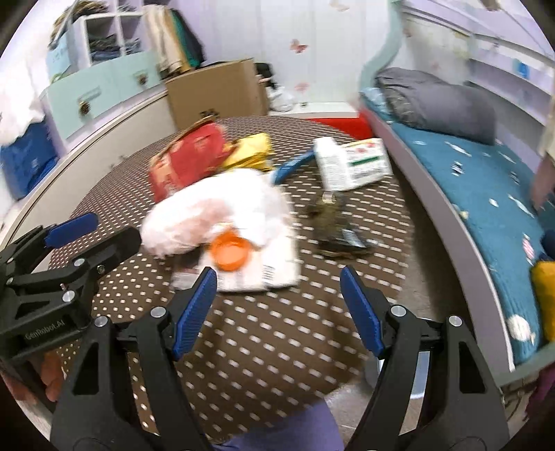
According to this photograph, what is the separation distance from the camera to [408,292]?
0.78 metres

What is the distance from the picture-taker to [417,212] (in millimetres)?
1103

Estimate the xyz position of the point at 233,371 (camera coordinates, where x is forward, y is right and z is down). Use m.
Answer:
(0.110, -0.030, 0.104)

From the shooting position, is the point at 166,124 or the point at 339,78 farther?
the point at 339,78

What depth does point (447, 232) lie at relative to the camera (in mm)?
601

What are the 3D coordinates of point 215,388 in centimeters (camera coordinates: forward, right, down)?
(10.0, -4.2, 11.5)

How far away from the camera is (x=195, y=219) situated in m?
0.15

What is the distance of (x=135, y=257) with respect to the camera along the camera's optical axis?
0.19m

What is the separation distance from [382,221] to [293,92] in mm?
1650

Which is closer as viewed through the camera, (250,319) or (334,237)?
(250,319)

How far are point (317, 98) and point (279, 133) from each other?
146.0cm

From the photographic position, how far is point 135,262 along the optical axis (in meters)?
0.18

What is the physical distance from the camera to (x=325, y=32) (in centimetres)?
114.5

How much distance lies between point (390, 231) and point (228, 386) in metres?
0.18

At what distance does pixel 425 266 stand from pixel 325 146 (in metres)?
0.97

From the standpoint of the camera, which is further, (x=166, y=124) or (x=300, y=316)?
(x=166, y=124)

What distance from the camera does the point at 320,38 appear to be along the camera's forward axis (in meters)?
1.19
